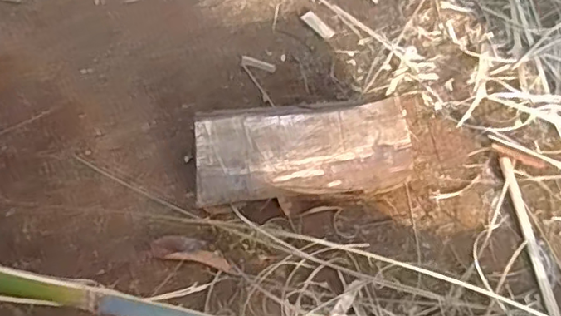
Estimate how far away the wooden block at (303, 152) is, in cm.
80.4
